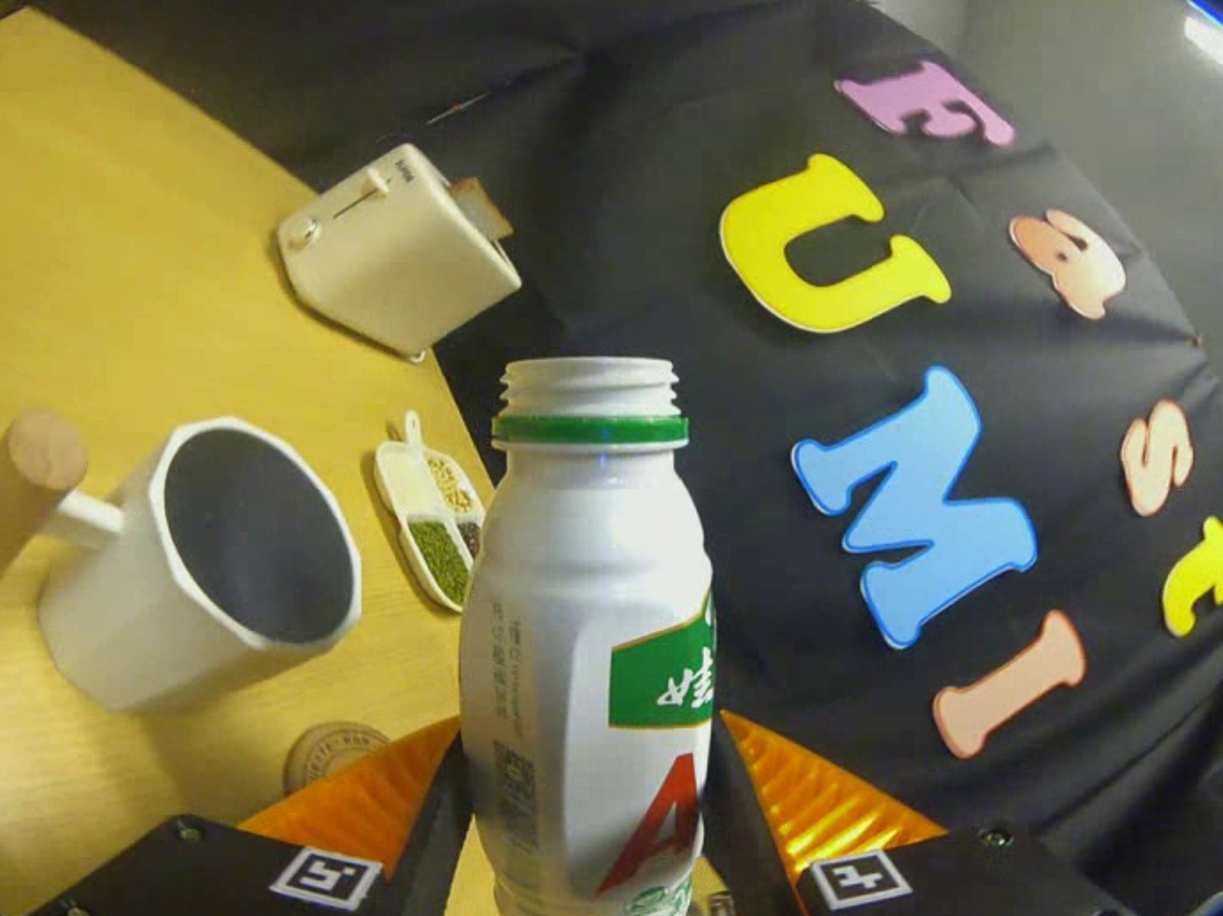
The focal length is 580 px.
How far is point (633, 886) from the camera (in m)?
0.100
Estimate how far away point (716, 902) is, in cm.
32.8
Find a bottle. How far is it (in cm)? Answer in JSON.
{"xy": [592, 583], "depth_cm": 9.3}
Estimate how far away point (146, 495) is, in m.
0.109
